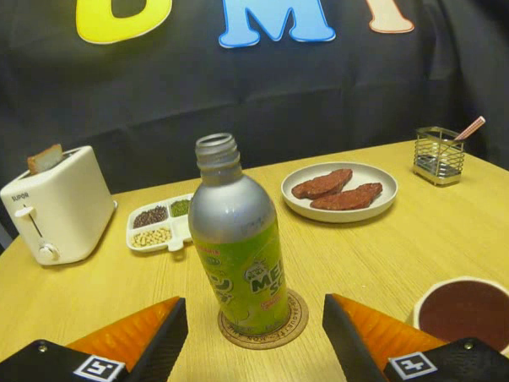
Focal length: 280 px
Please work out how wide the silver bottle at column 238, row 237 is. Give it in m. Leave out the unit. 0.054
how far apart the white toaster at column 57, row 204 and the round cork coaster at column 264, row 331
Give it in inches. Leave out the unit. 12.8
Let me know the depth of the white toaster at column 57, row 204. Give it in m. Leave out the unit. 0.316
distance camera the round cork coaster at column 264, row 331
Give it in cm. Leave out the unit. 21.8
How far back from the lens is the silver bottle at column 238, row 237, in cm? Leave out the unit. 16.1
